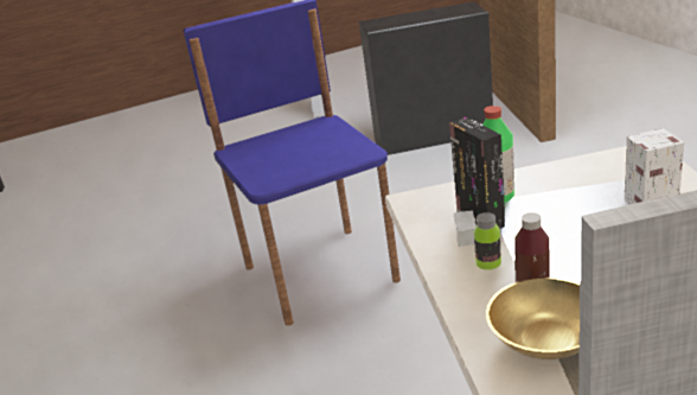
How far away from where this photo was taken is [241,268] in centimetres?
278.5

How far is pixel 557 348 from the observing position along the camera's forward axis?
1071 millimetres

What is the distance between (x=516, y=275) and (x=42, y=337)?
1896 millimetres

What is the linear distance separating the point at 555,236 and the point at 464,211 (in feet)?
0.539

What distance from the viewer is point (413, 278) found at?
2584 millimetres

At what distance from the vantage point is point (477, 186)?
1.339 meters

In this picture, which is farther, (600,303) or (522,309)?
(522,309)

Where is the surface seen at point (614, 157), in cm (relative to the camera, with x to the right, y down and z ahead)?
(53.0, -8.1, 154.5)

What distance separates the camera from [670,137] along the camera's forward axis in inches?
51.51

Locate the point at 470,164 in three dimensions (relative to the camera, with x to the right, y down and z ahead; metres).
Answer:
(0.207, -0.056, 1.335)

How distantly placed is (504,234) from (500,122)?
0.658 feet

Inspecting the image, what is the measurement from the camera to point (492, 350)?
1.096 meters

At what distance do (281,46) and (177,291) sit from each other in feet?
2.933

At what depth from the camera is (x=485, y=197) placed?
4.348ft

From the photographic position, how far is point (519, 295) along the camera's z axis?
1.143 metres

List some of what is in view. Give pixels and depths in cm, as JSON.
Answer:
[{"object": "box", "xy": [478, 170], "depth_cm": 131.7}, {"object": "bottle", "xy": [531, 249], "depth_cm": 114.6}, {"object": "block", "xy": [465, 228], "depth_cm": 133.1}]

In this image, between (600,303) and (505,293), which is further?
(505,293)
